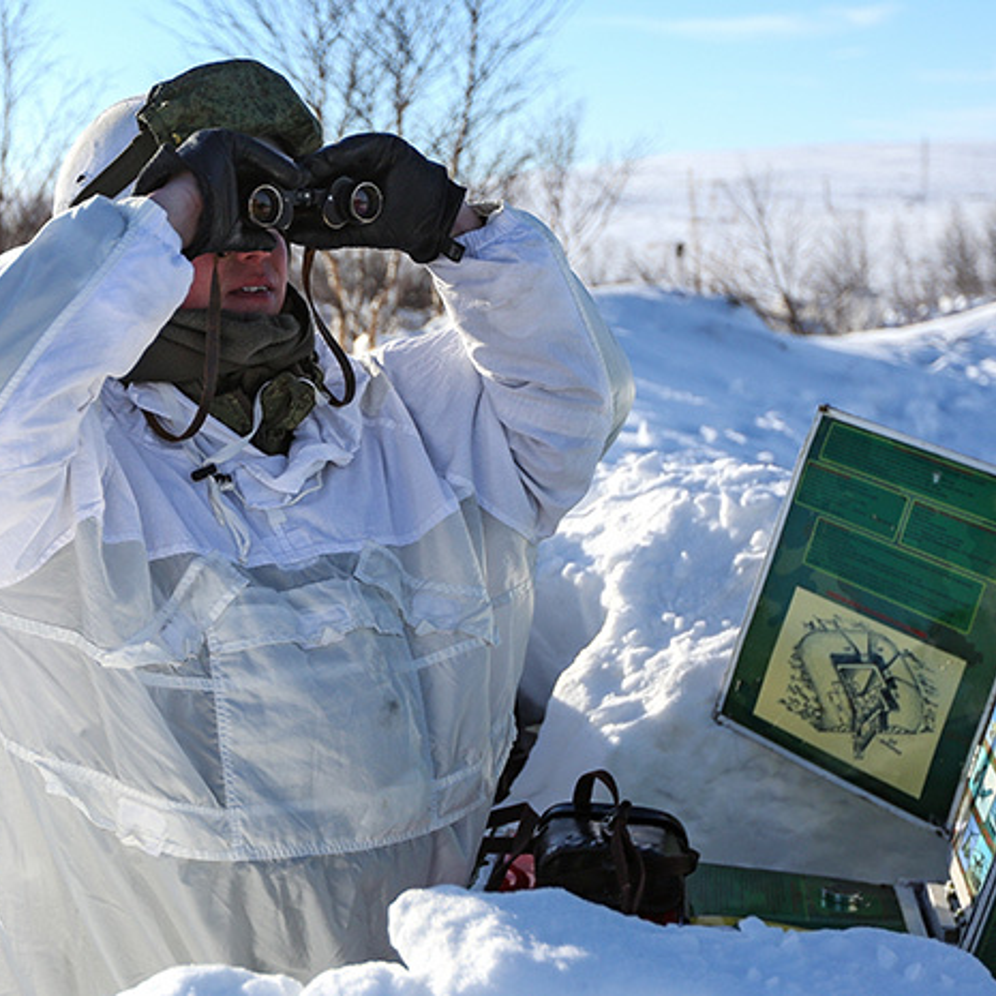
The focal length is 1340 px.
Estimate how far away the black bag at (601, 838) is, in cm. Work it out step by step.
Endpoints: (487, 821), (699, 859)
Real size ≈ 27.5 cm
Size in pixels = √((699 - 487)² + (859 - 821)²) = 215 px
Distance = focal length × real size / size in pixels = 1340 × 27.5 / 215 = 171.4 cm
